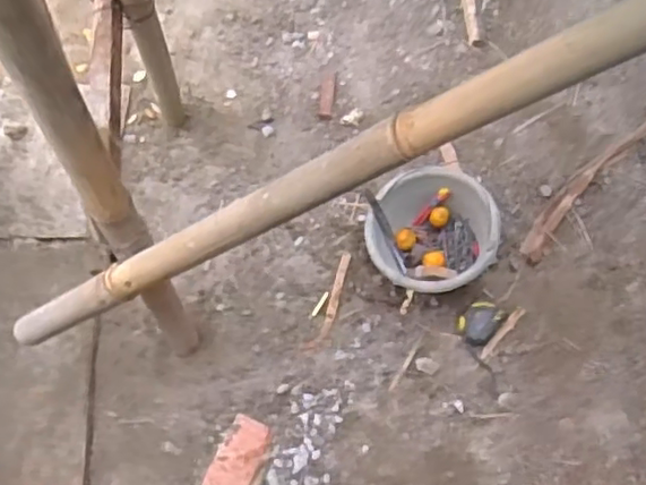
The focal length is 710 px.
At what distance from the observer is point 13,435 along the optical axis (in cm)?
137.8

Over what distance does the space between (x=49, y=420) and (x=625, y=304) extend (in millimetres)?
1158

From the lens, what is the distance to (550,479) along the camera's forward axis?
130.8 cm

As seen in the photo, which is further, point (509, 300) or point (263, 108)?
point (263, 108)

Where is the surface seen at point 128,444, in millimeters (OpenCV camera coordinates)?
(-365, 380, 1384)

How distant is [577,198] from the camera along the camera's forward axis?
1505 millimetres

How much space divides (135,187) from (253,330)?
447mm

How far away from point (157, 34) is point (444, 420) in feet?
3.03

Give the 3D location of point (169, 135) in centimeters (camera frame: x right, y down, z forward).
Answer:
(-35.1, -24.6, 165.4)

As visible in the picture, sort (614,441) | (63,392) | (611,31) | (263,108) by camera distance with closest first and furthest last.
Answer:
(611,31) < (614,441) < (63,392) < (263,108)

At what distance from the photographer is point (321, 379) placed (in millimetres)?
1428

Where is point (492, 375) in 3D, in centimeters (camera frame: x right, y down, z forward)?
(33.3, 26.1, 137.7)

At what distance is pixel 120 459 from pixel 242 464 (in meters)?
0.23

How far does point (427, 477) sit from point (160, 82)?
96.8 cm

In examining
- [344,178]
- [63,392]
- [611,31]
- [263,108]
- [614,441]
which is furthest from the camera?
[263,108]

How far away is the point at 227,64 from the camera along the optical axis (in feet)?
5.65

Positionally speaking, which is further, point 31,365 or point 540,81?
point 31,365

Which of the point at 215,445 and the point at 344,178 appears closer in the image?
the point at 344,178

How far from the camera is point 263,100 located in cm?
167.9

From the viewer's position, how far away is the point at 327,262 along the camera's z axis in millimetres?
1517

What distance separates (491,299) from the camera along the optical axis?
4.665 ft

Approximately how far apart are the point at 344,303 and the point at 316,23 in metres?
0.73

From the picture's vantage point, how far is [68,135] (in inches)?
32.08
